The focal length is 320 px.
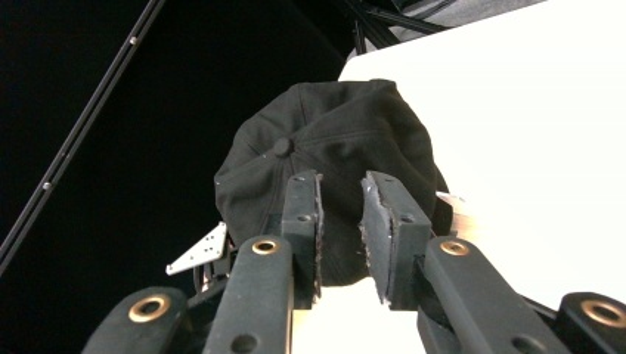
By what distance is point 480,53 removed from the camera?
0.47 metres

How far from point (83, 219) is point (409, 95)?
3.832 feet

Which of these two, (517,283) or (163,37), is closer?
(517,283)

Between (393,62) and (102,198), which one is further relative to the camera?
(102,198)

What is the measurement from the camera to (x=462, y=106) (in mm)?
452

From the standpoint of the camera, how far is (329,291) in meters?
0.49

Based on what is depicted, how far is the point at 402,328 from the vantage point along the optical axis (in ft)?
1.26

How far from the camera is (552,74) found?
374 mm

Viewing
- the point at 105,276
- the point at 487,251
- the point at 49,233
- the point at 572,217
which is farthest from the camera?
the point at 105,276

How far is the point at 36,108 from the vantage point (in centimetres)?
100.5

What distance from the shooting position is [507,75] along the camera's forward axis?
1.375 ft

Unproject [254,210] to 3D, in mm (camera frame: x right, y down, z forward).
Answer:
(-57, 33, 317)

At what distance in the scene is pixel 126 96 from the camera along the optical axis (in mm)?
1139

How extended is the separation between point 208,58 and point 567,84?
3.967 feet

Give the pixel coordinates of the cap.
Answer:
[332,148]

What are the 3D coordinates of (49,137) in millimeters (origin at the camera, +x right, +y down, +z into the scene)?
(-851, -126, 1030)

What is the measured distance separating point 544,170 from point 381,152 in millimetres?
192

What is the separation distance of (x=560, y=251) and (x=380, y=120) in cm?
21.0
